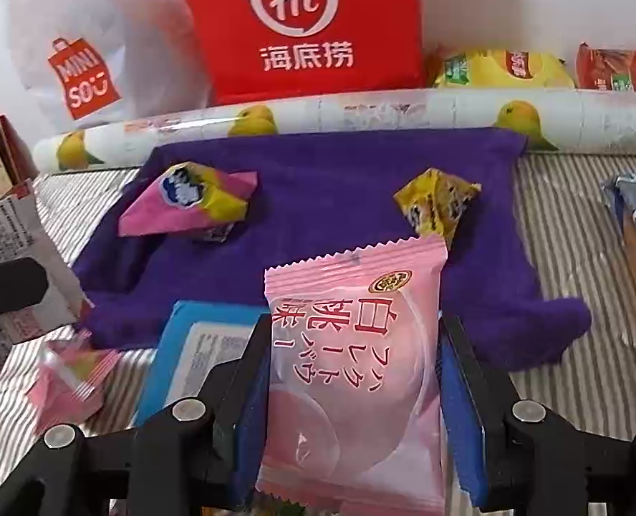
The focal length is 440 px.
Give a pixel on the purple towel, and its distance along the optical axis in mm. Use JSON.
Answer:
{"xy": [350, 187], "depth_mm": 381}

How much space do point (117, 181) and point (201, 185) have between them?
0.199 m

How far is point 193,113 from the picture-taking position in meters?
0.423

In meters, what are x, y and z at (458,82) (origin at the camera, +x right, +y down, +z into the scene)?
(0.143, -0.179, 0.411)

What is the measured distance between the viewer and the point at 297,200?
38.5cm

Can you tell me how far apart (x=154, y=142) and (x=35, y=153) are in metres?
0.207

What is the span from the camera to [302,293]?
119mm

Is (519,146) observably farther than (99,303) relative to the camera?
Yes

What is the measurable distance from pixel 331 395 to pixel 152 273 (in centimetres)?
29.0

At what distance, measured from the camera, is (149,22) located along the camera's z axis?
397 mm

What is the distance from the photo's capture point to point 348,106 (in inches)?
15.02

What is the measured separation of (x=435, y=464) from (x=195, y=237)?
306mm

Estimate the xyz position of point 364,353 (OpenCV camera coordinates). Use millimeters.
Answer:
(11, 23, 106)

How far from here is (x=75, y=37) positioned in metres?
0.382

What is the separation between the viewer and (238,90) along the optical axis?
17.66 inches

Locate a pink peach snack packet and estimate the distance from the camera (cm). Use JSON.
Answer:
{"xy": [353, 382], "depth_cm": 10.4}

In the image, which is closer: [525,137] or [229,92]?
[525,137]

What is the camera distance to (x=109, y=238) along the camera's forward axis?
0.347 m

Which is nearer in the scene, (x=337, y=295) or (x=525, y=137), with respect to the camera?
(x=337, y=295)
